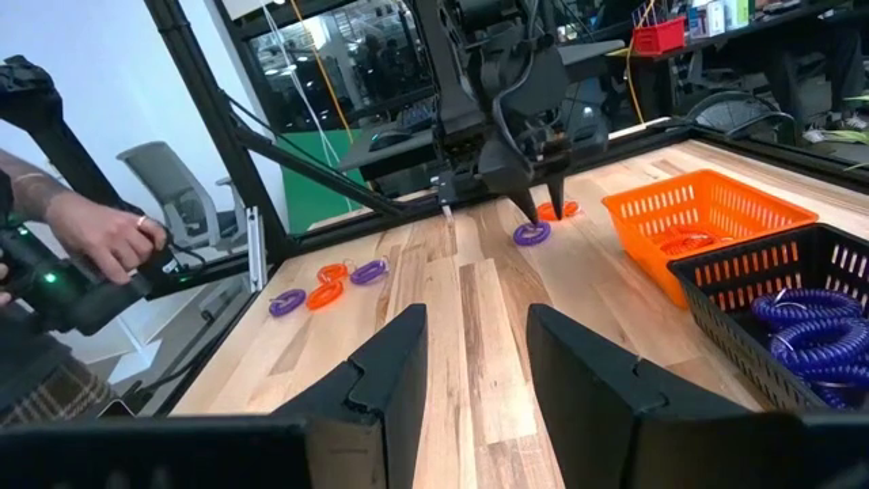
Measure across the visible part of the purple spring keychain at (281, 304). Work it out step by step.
Actual size ≈ 5.0 cm
Opposite edges: (269, 311), (304, 293)
Size in the image = √((304 - 269)² + (311 - 293)²) = 39 px
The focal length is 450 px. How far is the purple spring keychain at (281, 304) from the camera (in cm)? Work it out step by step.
Distance from the camera = focal length · actual size / size in the image = 450 · 5.0 / 39 = 57.7 cm
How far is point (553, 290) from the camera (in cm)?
43.6
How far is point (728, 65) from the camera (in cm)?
251.4
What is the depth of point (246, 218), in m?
0.735
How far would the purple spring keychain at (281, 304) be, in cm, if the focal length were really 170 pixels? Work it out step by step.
Distance from the camera = focal length · actual size / size in the image = 170 · 5.0 / 39 = 21.8 cm
